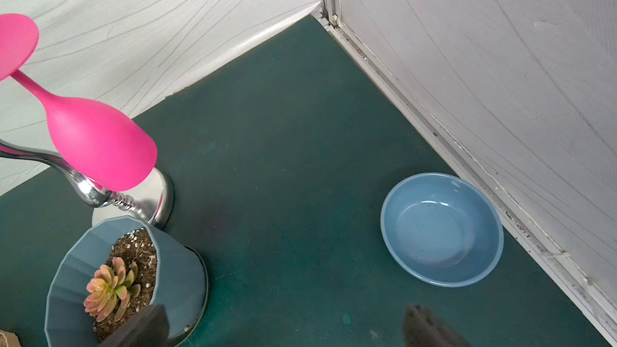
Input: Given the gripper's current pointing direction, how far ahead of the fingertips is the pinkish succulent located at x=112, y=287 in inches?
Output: ~5.4in
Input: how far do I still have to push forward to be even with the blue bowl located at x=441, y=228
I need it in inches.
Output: ~7.6in
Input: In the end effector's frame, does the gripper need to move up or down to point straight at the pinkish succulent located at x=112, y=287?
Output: Down
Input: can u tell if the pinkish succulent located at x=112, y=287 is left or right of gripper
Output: Left
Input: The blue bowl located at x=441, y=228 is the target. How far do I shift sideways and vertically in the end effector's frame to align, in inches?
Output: 7.9in right and 3.9in down
